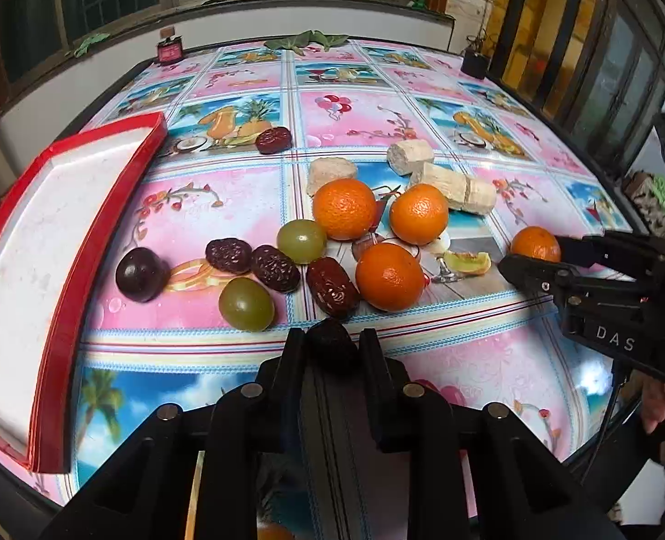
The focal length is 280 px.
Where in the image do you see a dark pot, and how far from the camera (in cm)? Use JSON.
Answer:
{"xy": [475, 62], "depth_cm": 41.5}

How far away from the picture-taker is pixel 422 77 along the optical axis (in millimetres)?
369

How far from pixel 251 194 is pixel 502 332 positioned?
7.08 inches

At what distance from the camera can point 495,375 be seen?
121mm

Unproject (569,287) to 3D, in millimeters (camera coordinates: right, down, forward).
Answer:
(115, 9, 101)

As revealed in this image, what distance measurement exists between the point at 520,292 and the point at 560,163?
275mm

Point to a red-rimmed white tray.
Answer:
(48, 220)

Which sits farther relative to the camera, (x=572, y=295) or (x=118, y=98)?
(x=118, y=98)

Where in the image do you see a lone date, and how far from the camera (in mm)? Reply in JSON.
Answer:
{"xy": [273, 139], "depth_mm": 199}

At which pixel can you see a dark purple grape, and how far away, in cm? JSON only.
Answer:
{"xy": [139, 274], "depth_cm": 11.9}

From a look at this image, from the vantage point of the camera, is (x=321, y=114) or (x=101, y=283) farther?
(x=321, y=114)

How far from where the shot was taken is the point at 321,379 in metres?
0.12

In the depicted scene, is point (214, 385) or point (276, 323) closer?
point (214, 385)

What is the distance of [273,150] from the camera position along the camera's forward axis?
205mm

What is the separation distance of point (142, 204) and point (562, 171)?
454mm

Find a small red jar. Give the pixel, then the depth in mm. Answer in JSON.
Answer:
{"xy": [169, 50], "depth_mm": 374}

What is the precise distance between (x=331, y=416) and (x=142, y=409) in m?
0.09

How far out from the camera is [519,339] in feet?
0.44

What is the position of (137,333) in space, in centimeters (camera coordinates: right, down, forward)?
(-10.3, 3.4, 12.1)

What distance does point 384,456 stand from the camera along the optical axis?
3.90 inches

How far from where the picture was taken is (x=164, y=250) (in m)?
0.15

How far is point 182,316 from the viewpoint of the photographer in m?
0.13

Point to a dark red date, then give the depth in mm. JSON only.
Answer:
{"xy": [332, 344], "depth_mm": 113}
